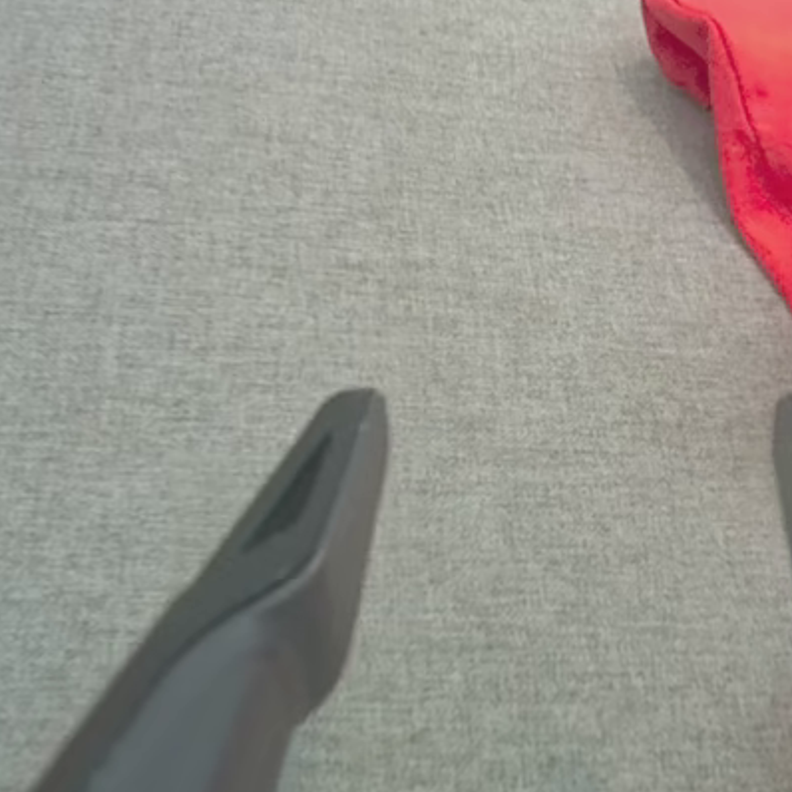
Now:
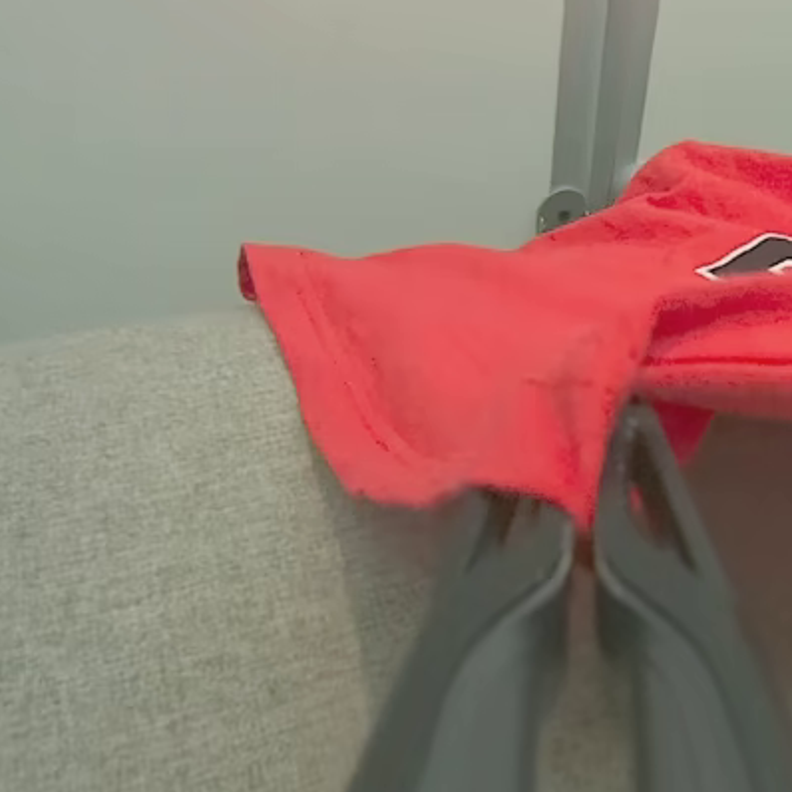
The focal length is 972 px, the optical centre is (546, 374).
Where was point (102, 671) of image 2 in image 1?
out of view
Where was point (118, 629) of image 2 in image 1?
out of view
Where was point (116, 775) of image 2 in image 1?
out of view
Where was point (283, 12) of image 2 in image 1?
out of view
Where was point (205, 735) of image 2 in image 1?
out of view
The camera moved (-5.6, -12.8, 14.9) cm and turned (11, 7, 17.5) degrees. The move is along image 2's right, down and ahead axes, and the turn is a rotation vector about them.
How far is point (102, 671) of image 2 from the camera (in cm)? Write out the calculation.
Match in image 1: out of view, so can't triangulate
Depth by eye ≈ 17.3 cm
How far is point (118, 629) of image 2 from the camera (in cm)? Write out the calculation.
Match in image 1: out of view, so can't triangulate
Depth by eye ≈ 18.0 cm
